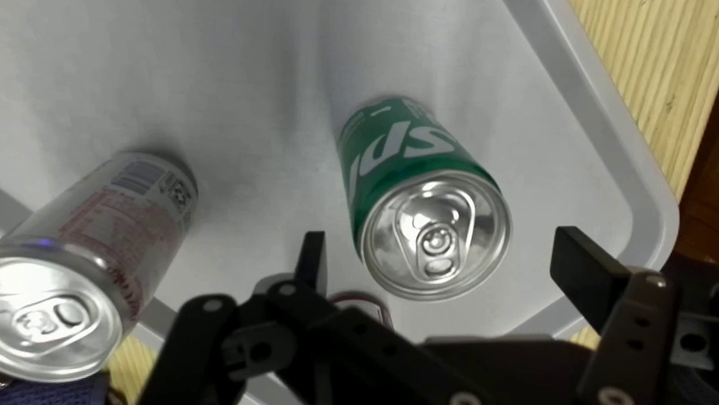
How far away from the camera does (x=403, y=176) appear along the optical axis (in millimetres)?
146

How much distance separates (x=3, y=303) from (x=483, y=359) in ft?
0.481

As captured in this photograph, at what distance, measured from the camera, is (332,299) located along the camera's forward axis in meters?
0.276

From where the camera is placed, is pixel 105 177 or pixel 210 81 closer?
pixel 105 177

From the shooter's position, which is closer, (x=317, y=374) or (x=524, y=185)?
(x=317, y=374)

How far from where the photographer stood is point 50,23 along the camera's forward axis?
0.197 metres

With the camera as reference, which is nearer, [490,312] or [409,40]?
[409,40]

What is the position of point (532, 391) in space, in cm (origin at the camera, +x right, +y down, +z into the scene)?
(3.4, 3.7, 8.3)

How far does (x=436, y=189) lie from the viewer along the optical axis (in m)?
0.145

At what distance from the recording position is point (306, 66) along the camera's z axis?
0.704ft

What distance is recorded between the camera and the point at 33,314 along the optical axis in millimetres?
138

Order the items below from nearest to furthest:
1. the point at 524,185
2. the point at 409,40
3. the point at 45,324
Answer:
the point at 45,324 < the point at 409,40 < the point at 524,185

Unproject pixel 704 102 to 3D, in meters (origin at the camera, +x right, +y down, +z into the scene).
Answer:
(0.196, -0.057, 0.241)

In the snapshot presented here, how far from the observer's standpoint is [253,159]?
234 millimetres

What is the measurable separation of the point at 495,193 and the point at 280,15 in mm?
134

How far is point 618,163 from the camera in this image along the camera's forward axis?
24.7 centimetres

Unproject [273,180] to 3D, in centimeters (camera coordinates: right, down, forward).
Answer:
(-4.9, -1.3, 24.1)

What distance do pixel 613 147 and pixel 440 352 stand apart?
0.205 m

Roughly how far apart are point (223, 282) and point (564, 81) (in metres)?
0.230

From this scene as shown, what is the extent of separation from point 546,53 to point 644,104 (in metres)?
0.070

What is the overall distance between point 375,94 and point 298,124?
4.4 centimetres

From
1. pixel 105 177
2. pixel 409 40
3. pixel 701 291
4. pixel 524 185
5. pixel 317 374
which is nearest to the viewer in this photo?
pixel 317 374

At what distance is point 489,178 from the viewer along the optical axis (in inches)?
5.84
